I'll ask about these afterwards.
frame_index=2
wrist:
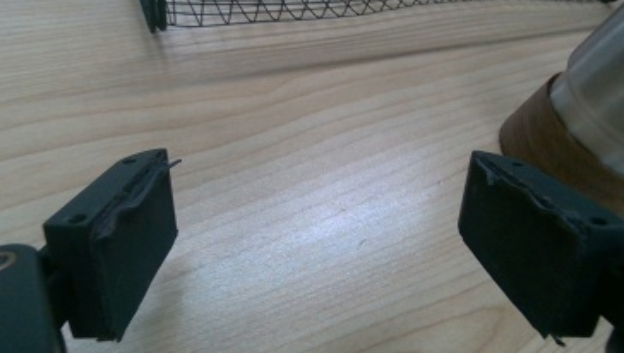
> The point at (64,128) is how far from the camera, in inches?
Around 5.4 inches
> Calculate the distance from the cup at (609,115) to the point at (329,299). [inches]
Around 4.8 inches
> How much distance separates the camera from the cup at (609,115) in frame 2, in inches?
Around 5.5 inches
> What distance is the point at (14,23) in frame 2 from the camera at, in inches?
Around 6.3 inches
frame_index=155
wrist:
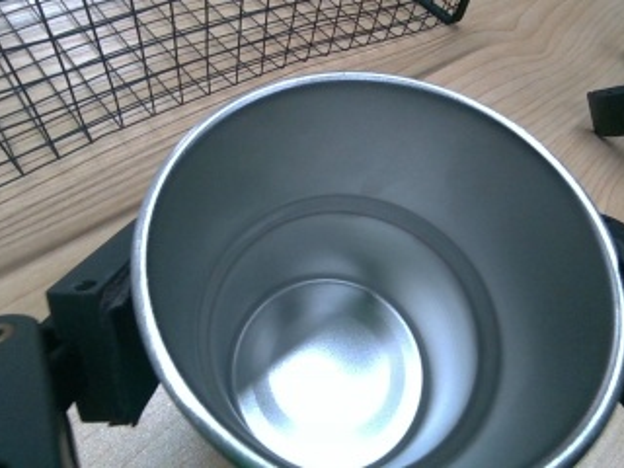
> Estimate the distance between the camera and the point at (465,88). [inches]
Around 8.7 inches
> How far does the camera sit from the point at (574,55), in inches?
Around 9.8 inches
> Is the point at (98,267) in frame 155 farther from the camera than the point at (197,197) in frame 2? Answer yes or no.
No
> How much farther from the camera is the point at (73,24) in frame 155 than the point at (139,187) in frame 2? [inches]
5.3 inches
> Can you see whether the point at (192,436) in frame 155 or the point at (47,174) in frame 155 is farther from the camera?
The point at (47,174) in frame 155
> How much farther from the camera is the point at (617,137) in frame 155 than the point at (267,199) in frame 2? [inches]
2.7 inches
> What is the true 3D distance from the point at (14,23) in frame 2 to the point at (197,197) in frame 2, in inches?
Around 4.8 inches
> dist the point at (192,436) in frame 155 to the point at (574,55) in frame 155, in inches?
Around 11.4 inches
